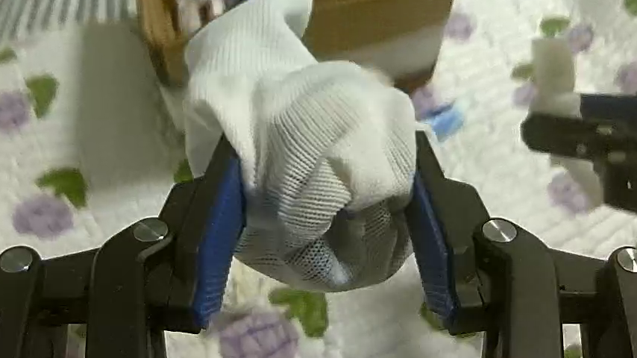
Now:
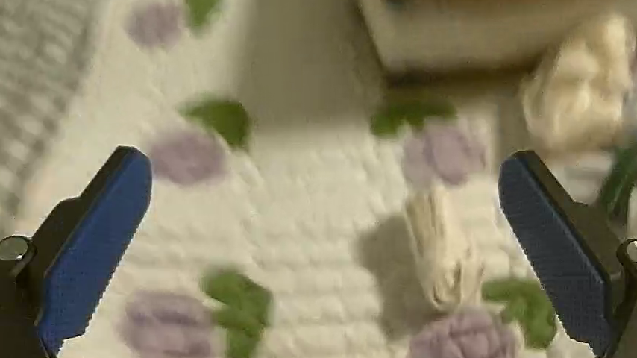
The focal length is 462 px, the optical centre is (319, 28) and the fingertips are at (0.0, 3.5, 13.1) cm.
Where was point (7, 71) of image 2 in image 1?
out of view
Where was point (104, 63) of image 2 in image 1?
out of view
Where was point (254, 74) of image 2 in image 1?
[86, 146]
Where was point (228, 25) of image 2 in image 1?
[63, 106]
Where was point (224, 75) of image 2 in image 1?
[64, 149]
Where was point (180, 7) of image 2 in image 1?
[26, 93]
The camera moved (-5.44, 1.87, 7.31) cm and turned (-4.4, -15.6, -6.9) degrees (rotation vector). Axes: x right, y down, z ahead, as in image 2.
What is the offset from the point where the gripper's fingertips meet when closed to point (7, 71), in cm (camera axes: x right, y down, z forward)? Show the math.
Match in image 1: out of view, so can't triangulate
Depth by eye ≈ 27.0 cm
Right of the camera ≈ -22.0 cm
Down from the camera ≈ 3.1 cm
From the fingertips = (right, down, depth) - fingertips = (-22.0, 3.1, 27.0) - (0.0, 3.5, 13.1) = (-22.0, -0.4, 13.9) cm
Would the fingertips close on that exact spot? no
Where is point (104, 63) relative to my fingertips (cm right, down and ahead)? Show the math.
Match in image 1: out of view, so can't triangulate
Depth by eye ≈ 28.7 cm
Right of the camera ≈ -14.5 cm
Down from the camera ≈ 2.3 cm
From the fingertips = (right, down, depth) - fingertips = (-14.5, 2.3, 28.7) - (0.0, 3.5, 13.1) = (-14.5, -1.2, 15.6) cm
Would the fingertips close on that exact spot? no
